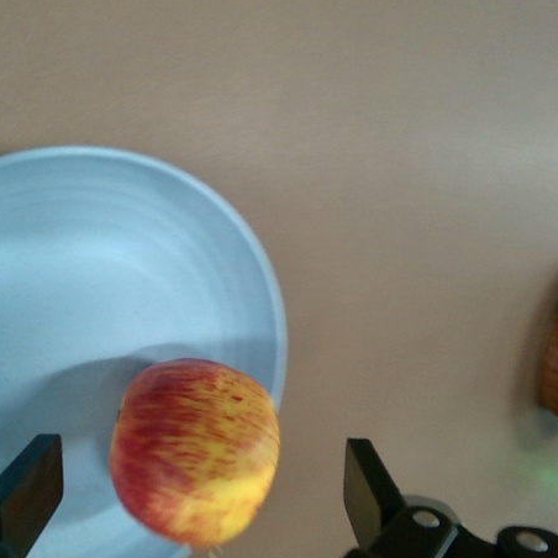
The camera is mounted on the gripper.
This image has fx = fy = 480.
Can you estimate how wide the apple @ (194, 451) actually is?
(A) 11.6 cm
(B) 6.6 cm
(B) 6.6 cm
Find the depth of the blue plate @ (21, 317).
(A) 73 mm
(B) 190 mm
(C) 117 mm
(B) 190 mm
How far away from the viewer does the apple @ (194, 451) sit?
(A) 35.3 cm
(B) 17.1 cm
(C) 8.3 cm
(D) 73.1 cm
(B) 17.1 cm
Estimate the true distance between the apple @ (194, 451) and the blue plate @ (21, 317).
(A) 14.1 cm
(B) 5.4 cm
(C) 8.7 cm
(C) 8.7 cm
